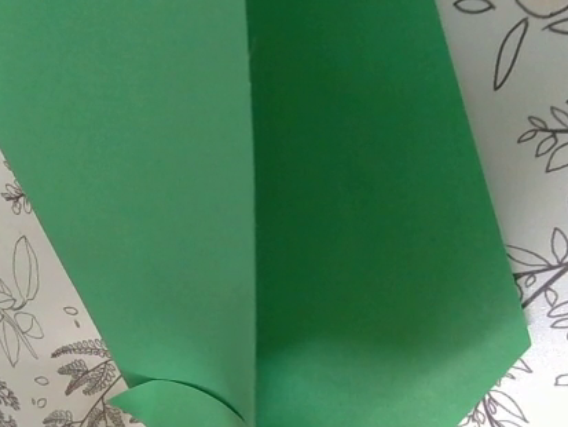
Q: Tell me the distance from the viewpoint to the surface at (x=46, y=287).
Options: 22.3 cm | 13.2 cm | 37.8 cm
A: 13.2 cm
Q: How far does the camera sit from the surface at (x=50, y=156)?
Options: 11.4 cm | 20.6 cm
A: 11.4 cm
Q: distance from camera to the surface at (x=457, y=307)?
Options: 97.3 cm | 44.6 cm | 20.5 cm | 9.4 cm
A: 9.4 cm
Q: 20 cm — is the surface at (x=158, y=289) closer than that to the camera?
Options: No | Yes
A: Yes
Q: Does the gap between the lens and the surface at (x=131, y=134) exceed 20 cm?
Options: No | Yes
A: No
